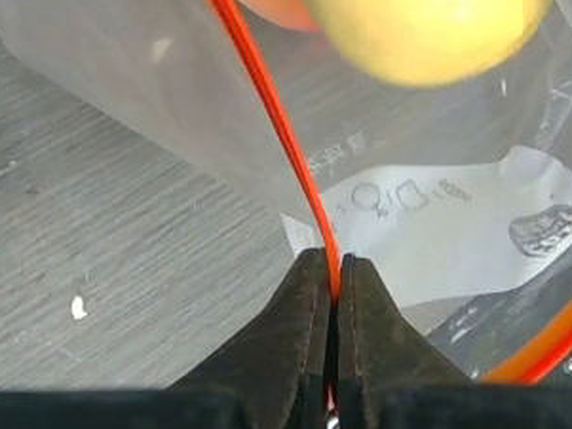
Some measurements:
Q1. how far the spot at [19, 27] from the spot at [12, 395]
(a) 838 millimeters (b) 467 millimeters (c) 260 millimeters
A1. (c)

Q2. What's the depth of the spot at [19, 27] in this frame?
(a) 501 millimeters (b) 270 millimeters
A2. (b)

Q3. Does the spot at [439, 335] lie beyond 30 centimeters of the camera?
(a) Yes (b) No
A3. (a)

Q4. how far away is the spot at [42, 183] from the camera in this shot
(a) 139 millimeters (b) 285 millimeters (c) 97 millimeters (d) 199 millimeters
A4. (b)

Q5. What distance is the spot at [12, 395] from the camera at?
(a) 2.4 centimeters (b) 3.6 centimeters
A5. (b)

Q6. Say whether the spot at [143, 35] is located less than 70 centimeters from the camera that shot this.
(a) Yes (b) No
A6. (a)

